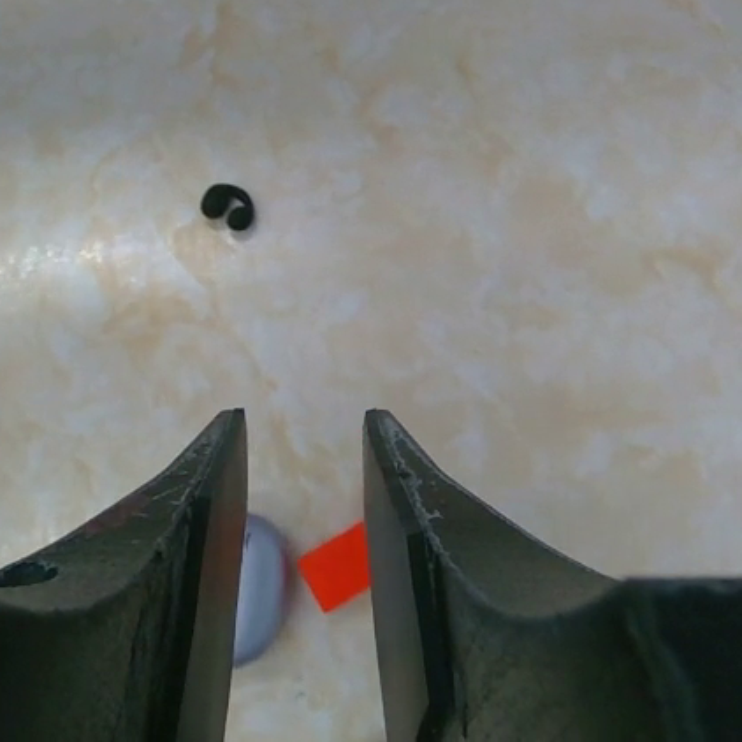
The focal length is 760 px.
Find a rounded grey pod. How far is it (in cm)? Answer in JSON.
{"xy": [266, 552], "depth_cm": 31.8}
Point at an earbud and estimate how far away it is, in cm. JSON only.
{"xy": [224, 201], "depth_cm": 37.6}
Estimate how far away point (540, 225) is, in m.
0.386
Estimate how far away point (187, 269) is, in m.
0.375
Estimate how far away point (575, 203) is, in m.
0.390
